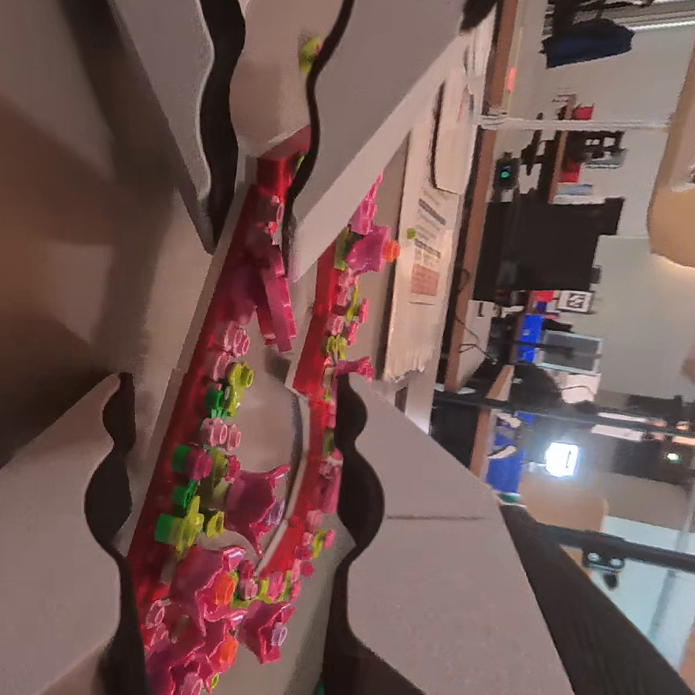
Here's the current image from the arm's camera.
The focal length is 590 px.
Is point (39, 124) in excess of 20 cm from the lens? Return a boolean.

false

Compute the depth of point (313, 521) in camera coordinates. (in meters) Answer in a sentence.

The distance between the lens and point (313, 521) is 0.262 m.

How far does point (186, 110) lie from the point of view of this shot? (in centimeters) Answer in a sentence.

The depth of point (186, 110) is 12.2 cm.

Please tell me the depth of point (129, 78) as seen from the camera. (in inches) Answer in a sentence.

Point (129, 78) lies at roughly 5.5 in from the camera.

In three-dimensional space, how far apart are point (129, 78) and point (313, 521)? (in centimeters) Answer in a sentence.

The vector from point (129, 78) to point (313, 521) has a length of 19.0 cm.

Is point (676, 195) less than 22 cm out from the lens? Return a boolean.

false

